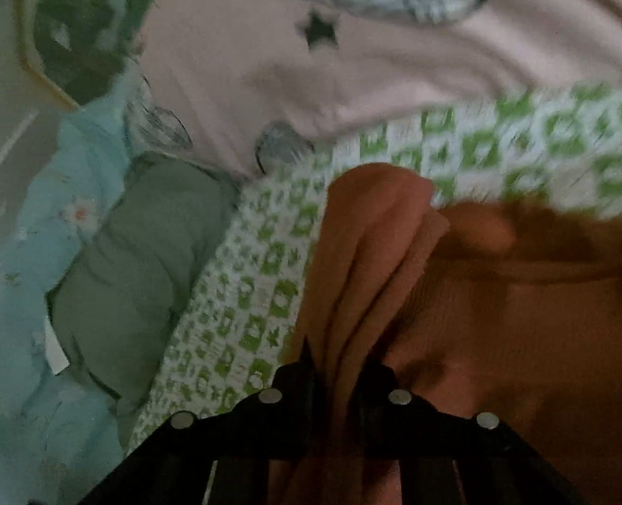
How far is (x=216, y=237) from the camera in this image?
52.6 cm

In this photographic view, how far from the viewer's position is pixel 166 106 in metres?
0.410

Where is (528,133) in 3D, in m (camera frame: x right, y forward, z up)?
(0.179, 0.176, 0.104)

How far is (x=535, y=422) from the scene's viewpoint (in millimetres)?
95

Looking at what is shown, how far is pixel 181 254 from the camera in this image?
50.6 cm

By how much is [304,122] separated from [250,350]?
294 millimetres

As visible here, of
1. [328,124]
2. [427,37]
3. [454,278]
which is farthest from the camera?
[328,124]

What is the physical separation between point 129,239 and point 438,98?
0.560 meters

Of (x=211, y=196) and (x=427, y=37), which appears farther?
(x=211, y=196)

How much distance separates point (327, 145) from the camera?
366 mm

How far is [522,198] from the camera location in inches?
6.37

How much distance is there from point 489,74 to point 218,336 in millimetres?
457

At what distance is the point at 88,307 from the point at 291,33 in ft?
1.851

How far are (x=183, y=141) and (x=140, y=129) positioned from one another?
142mm

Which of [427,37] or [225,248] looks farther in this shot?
[225,248]

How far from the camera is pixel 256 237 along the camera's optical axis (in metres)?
0.413

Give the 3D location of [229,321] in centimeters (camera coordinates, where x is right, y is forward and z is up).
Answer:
(-11.4, 38.1, -9.5)

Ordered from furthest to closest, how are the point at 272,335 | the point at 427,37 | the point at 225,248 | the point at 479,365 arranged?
the point at 225,248 > the point at 272,335 > the point at 427,37 > the point at 479,365

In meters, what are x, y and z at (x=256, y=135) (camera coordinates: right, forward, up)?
(-0.083, 0.403, 0.175)

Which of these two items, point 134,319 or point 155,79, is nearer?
point 155,79

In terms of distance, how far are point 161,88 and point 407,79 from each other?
385mm

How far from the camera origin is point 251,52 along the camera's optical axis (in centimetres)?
26.4

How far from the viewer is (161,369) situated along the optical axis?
1.556 feet
